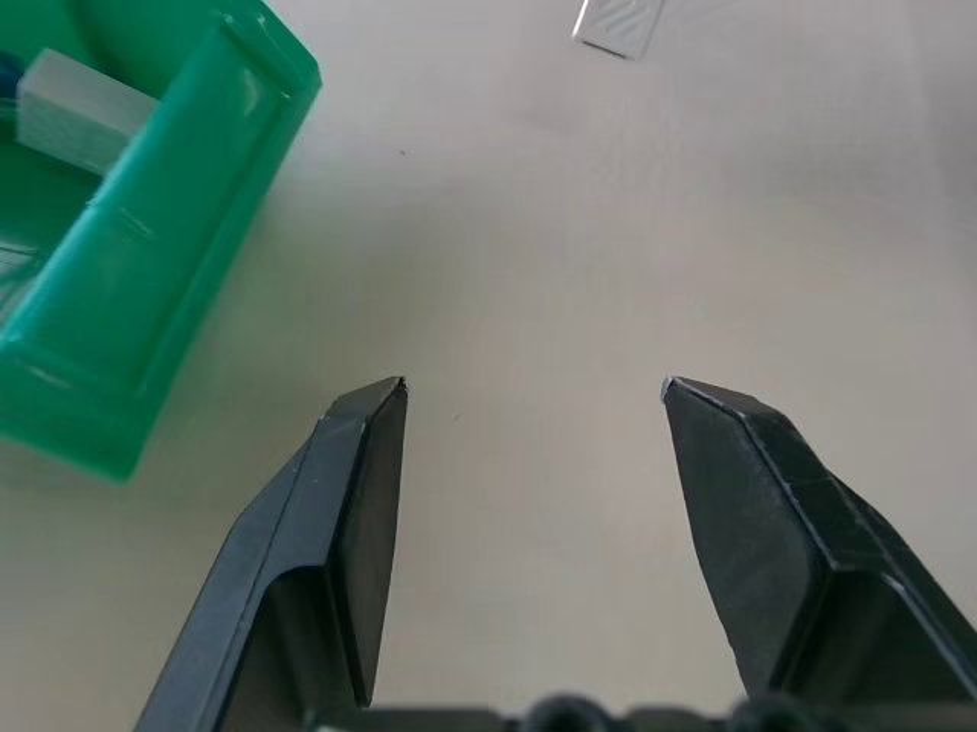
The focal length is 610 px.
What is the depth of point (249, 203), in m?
0.146
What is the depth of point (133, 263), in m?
0.116
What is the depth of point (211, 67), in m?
0.137
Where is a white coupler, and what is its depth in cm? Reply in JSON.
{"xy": [80, 112], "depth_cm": 14.2}
